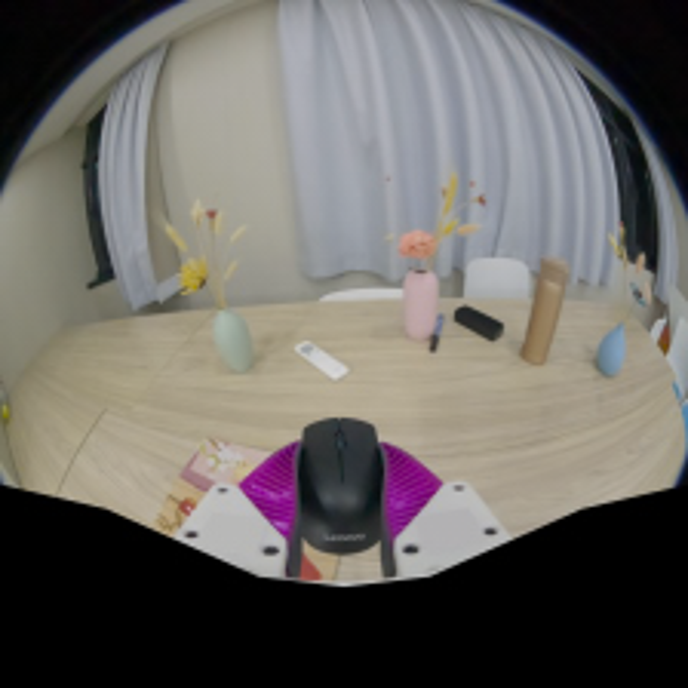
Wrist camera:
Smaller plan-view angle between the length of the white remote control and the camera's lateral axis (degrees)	50 degrees
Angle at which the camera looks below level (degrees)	34 degrees
